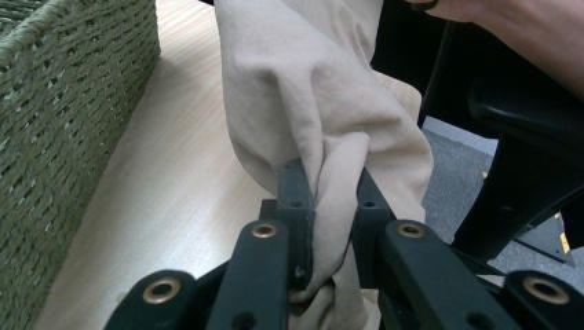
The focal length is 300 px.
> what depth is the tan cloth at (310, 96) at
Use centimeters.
about 9.6 cm
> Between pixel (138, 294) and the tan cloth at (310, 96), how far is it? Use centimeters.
about 7.1 cm
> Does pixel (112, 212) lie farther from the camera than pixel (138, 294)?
yep
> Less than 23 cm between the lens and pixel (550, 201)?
nope
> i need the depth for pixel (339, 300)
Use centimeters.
about 8.3 cm
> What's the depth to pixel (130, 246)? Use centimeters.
about 19.6 cm
